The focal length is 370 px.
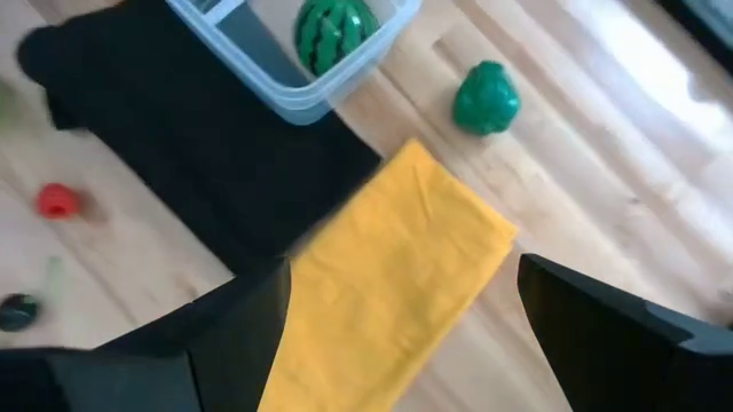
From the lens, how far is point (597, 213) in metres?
0.302

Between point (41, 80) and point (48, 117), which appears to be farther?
point (48, 117)

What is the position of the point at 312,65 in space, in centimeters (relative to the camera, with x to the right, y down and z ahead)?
(-4.3, -9.8, 25.7)

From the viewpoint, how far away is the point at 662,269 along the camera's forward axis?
0.984ft

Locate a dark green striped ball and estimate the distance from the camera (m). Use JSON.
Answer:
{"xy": [333, 32], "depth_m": 0.242}

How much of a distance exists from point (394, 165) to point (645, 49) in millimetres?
251

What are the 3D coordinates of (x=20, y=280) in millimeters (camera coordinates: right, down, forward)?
(-260, 55, 270)

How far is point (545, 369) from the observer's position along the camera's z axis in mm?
284

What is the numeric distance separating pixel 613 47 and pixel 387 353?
0.322 meters

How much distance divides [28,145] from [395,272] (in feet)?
0.979

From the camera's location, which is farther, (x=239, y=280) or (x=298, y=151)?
(x=298, y=151)

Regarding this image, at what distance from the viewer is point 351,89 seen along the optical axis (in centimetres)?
29.5

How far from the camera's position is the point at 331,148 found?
0.288 m

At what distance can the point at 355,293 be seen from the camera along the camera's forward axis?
0.282 m

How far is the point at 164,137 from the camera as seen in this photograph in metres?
0.271

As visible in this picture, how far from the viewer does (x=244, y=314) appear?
7.6cm

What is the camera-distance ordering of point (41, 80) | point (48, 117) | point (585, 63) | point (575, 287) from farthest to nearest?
1. point (585, 63)
2. point (48, 117)
3. point (41, 80)
4. point (575, 287)

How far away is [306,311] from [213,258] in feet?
0.276
